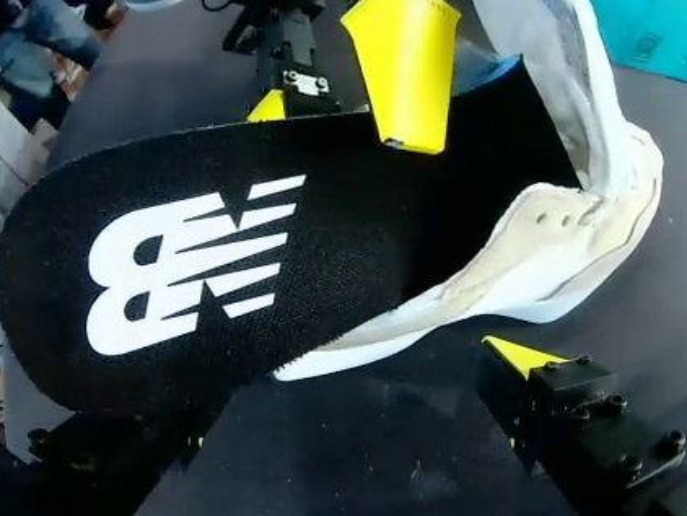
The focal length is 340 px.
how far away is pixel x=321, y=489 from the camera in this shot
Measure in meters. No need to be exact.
0.16 m, roughly.
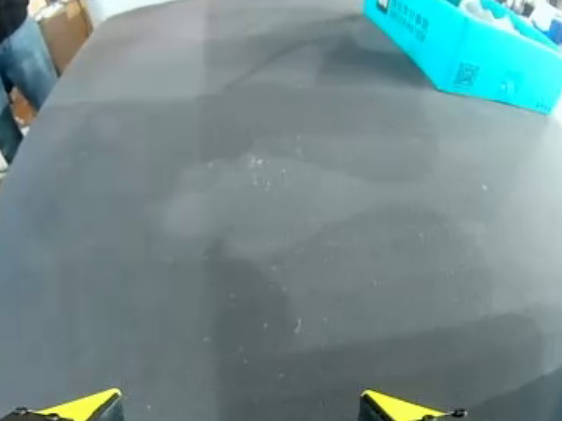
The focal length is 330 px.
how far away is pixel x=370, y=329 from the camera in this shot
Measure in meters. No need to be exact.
0.23 m, roughly.
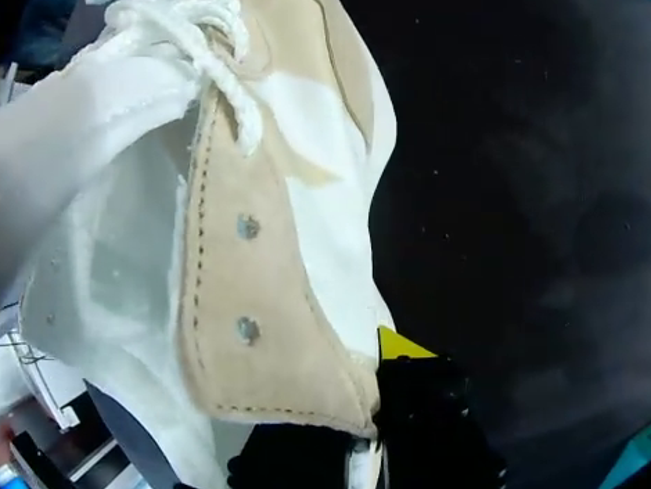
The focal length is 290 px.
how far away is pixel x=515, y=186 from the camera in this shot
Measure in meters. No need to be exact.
0.12 m, roughly.
